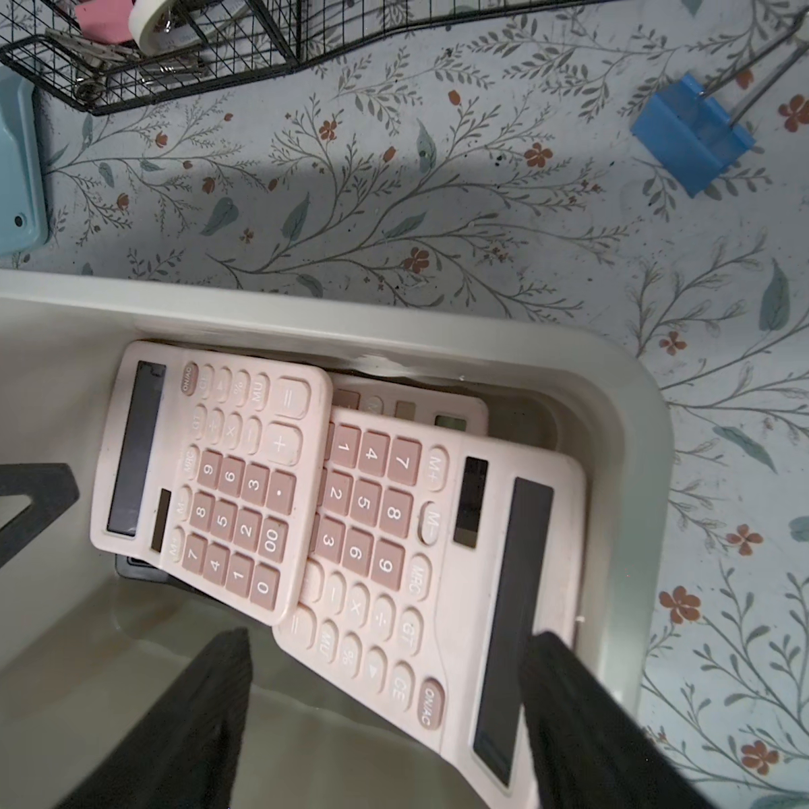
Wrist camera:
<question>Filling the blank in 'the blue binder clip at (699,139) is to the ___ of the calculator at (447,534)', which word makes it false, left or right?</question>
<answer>left</answer>
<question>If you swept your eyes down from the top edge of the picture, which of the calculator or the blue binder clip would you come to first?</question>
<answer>the blue binder clip</answer>
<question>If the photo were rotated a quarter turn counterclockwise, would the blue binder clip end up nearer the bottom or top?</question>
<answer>top</answer>
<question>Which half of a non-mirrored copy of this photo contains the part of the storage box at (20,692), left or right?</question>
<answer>left</answer>
